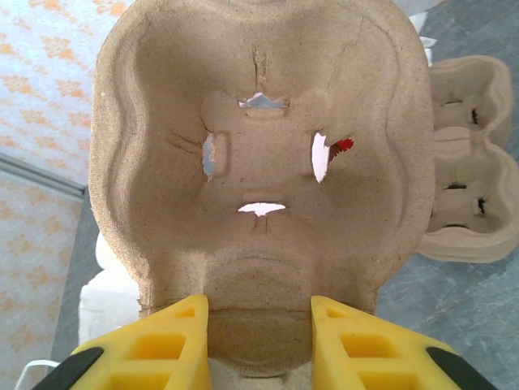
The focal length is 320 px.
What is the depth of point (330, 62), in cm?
11.7
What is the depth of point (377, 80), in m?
0.100
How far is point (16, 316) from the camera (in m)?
0.749
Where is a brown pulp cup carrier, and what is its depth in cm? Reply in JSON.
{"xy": [343, 61], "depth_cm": 11.2}
